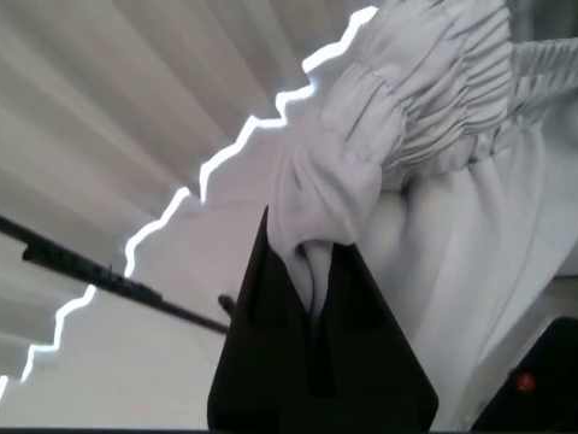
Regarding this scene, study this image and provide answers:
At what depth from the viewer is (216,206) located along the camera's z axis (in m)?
1.422

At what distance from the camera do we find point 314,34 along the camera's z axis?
4.812 feet

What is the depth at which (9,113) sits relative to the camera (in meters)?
0.963

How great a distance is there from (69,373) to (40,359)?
0.165 meters

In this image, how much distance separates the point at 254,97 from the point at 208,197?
15.82 inches

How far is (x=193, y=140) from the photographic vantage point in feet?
4.614

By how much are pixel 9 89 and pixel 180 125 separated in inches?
20.47

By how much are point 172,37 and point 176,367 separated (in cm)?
99.3

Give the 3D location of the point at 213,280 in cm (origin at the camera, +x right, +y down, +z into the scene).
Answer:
(-25.0, 20.9, 128.3)

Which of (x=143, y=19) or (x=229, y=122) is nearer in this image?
(x=143, y=19)

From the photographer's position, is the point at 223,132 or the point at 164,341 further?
the point at 223,132

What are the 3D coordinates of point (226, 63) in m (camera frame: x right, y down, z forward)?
(-0.204, -0.505, 1.274)

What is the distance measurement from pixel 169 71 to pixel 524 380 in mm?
1156

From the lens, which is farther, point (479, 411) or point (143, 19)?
point (143, 19)

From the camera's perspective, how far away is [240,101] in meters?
1.434

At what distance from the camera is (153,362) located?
48.08 inches

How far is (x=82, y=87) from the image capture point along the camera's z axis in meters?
1.041

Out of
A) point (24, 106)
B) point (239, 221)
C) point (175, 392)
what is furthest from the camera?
point (239, 221)

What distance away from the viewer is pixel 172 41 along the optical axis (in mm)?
1135

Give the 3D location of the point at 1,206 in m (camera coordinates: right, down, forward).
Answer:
(-0.817, -0.029, 1.053)

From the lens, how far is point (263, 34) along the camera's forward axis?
1292 millimetres

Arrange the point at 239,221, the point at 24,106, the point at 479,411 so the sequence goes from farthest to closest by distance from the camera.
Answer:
the point at 239,221, the point at 24,106, the point at 479,411

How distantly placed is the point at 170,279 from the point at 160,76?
26.46 inches
